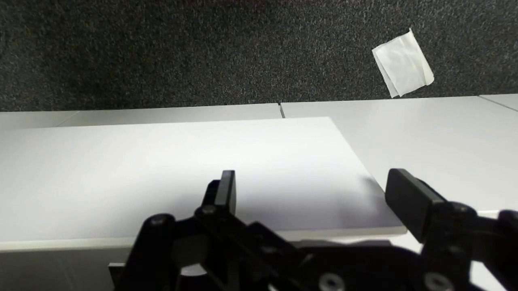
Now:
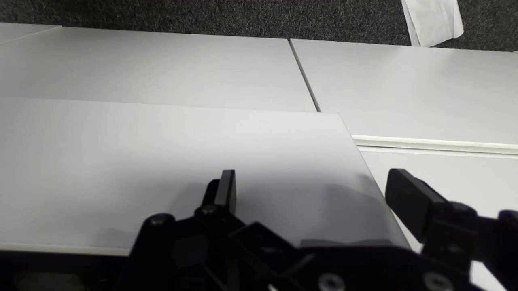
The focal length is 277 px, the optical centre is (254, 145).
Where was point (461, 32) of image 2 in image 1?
[432, 79]
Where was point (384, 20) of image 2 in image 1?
[362, 75]
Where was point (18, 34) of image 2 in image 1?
[45, 126]
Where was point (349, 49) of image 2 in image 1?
[332, 110]
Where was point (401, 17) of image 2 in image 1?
[376, 71]
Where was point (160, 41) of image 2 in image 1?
[167, 119]
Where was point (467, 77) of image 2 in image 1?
[435, 134]
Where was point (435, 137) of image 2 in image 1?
hidden
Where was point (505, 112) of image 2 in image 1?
[465, 173]
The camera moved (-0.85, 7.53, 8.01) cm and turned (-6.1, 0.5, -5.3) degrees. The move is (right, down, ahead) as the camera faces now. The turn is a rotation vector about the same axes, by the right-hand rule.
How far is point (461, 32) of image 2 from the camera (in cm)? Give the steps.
In image 1: (432, 79)
Lens distortion: small
Corrected for the turn = (432, 79) rotated by (6.1, -0.5, 5.3) degrees = (440, 65)
Parallax in y = 65 − 32 = 33 px
Pixels from centre = 65 − 145 = -80 px
Depth = (focal length × move down − pixels from centre × move ahead) ÷ parallax = (277 × 7.53 − (-80) × 8.01) ÷ 33 = (2085.81 − (-640.8)) ÷ 33 = 2726.61 ÷ 33 = 82.6 cm
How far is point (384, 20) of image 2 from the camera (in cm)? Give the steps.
In image 1: (362, 75)
Lens distortion: small
Corrected for the turn = (362, 75) rotated by (6.1, -0.5, 5.3) degrees = (370, 54)
Parallax in y = 54 − 20 = 34 px
Pixels from centre = 54 − 145 = -91 px
Depth = (focal length × move down − pixels from centre × move ahead) ÷ parallax = (277 × 7.53 − (-91) × 8.01) ÷ 34 = (2085.81 − (-728.91)) ÷ 34 = 2814.72 ÷ 34 = 82.8 cm
